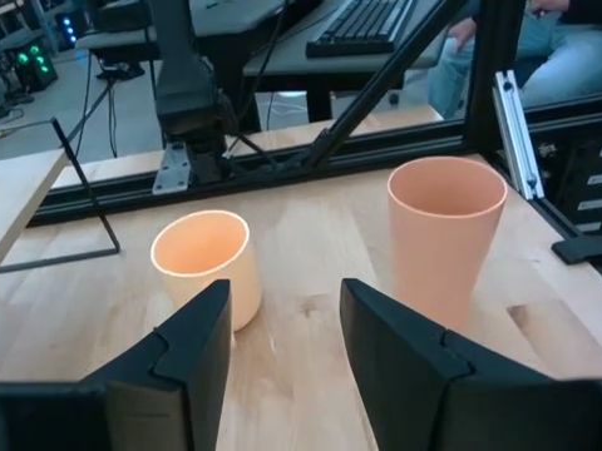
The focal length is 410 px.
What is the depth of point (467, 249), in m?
0.27
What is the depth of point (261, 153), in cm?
58.5
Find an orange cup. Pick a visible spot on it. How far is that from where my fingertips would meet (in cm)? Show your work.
Where the fingertips would meet: pixel (288, 300), depth: about 11.0 cm
Orange cup: pixel (445, 189), depth: about 31.2 cm
Ahead = object depth - fingertip depth = 31.2 - 11.0 = 20.2 cm
Right of the fingertips: about 14.1 cm
Down from the fingertips: about -5.0 cm
Total distance = sqrt(ahead^2 + right^2 + down^2) = sqrt(20.2^2 + 14.1^2 + (-5.0)^2) = 25.1 cm
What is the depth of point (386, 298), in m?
0.09
